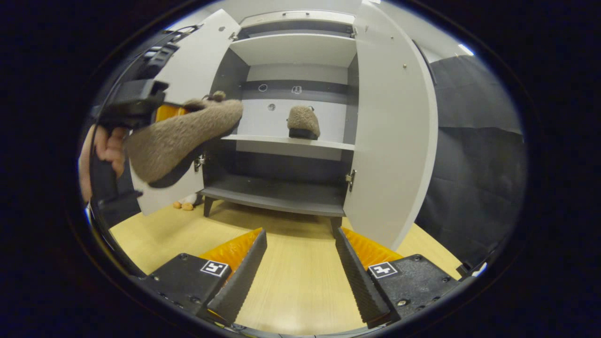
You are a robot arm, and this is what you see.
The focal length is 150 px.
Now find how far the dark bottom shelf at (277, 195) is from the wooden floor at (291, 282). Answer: I'd say 29.3 centimetres.
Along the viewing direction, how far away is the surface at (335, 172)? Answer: Depth: 63.8 centimetres.
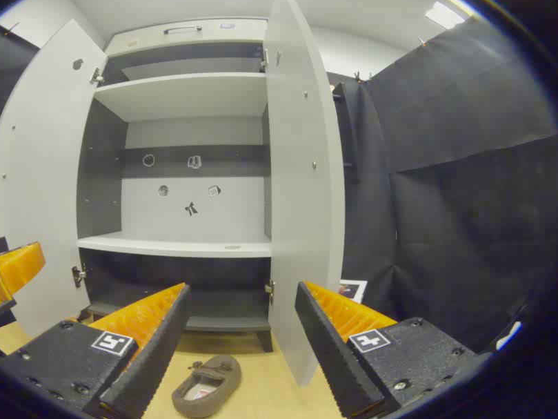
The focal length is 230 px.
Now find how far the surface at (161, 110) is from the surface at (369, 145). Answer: I'd say 97.7 centimetres.
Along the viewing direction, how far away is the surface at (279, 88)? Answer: Depth: 33.6 centimetres.
